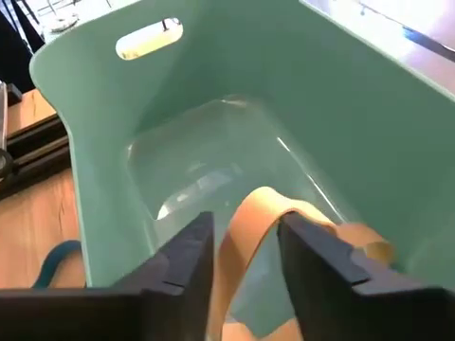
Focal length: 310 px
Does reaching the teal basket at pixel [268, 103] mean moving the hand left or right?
Right.
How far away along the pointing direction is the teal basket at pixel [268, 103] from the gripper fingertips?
7.7in.
